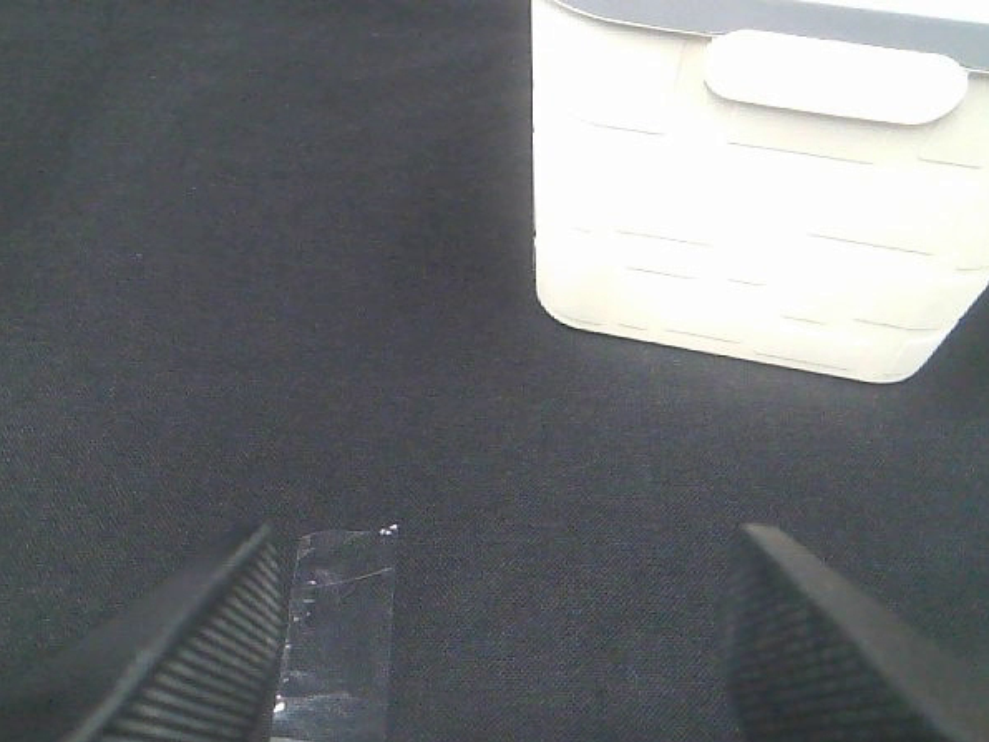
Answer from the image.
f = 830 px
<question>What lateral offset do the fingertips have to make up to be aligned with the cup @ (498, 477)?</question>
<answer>The camera can't see the cup from here.</answer>
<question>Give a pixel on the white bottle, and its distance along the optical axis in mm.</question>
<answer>I can't find the white bottle in this picture.</answer>
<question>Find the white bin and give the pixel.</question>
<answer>(752, 218)</answer>
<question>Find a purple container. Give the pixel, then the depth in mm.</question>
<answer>I can't see the purple container here.</answer>
